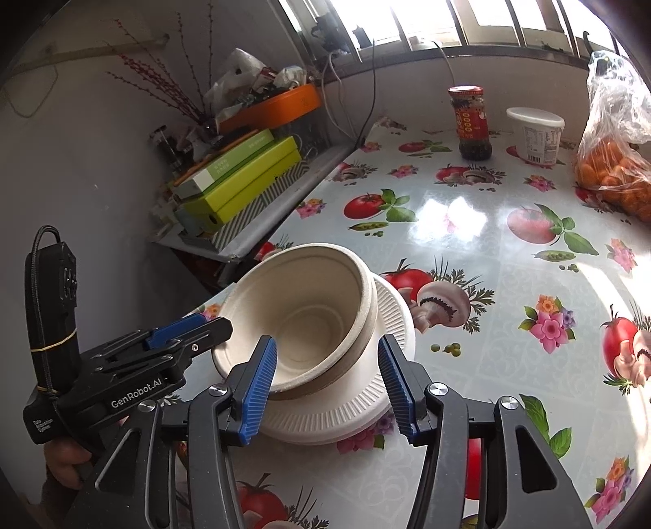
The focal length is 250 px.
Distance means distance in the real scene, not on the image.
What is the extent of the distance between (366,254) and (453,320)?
135mm

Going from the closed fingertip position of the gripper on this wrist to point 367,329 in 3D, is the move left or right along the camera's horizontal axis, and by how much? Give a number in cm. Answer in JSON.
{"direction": "right", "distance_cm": 2.3}

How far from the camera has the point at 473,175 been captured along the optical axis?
0.330 m

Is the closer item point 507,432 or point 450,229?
point 507,432

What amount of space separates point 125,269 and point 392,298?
1.057 metres

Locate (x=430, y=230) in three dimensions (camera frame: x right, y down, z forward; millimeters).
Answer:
(128, -57, 285)

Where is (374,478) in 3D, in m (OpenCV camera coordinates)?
(0.035, 0.144, 0.134)

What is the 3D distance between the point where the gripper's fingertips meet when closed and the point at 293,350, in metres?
0.073

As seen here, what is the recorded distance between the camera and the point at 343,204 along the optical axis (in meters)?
0.405

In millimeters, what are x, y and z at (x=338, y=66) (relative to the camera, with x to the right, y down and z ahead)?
(35, -560, 495)

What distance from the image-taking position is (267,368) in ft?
0.321

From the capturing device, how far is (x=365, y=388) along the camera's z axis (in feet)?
0.566

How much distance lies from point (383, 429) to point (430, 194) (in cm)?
31.4

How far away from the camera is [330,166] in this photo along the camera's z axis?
599 millimetres

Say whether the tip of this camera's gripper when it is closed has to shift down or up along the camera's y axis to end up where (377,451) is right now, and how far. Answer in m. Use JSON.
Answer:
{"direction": "down", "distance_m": 0.091}

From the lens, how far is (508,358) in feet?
0.497

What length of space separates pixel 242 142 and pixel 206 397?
58.0 centimetres

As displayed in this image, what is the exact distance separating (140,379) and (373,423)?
0.160m

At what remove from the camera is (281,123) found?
0.532 m

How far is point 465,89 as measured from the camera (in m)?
0.280

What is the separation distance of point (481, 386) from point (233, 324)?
0.204 meters

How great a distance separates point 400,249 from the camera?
0.282 meters

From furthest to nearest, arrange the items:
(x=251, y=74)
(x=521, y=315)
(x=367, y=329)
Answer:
(x=251, y=74)
(x=521, y=315)
(x=367, y=329)

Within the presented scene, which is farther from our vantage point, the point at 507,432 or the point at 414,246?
the point at 414,246

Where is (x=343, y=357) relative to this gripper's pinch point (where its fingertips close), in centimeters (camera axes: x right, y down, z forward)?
(0.9, 0.7, 0.2)

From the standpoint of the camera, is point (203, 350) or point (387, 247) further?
point (387, 247)

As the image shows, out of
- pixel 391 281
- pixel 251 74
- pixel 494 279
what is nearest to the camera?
pixel 494 279
